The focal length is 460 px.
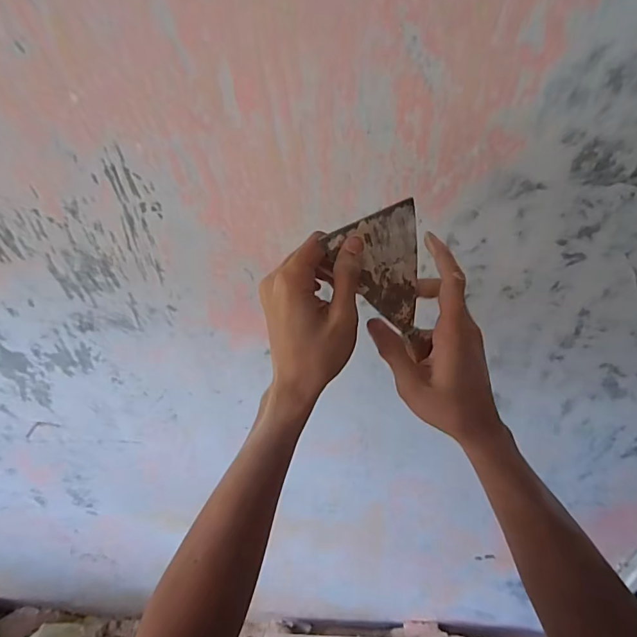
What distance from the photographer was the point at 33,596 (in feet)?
4.848

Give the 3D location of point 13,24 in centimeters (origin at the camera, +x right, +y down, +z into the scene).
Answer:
(-28.7, -27.6, 48.8)

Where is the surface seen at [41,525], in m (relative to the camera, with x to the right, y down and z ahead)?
(-0.691, 0.524, 1.175)

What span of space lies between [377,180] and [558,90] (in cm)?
19.8

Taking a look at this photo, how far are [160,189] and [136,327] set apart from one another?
9.17 inches

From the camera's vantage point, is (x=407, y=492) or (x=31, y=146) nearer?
(x=31, y=146)

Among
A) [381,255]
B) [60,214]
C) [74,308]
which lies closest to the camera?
[381,255]

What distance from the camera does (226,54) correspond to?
1.563 feet

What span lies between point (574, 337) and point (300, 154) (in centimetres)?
44.4

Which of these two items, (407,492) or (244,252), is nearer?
(244,252)

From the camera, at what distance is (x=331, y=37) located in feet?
1.500

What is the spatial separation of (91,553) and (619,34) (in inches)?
59.17

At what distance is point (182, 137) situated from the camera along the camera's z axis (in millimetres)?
532

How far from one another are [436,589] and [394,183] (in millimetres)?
1206

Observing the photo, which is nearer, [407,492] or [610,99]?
[610,99]

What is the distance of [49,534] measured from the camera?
119.6 centimetres

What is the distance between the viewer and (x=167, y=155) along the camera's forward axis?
54.3 centimetres

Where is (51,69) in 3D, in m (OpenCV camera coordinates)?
(-0.263, -0.246, 0.504)

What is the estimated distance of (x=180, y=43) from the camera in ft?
1.559

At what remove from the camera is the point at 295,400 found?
331mm

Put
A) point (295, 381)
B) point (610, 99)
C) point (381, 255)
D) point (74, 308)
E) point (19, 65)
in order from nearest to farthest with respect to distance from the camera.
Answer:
point (295, 381), point (381, 255), point (610, 99), point (19, 65), point (74, 308)

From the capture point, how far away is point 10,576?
4.527 feet

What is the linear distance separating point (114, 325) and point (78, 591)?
124.1 centimetres
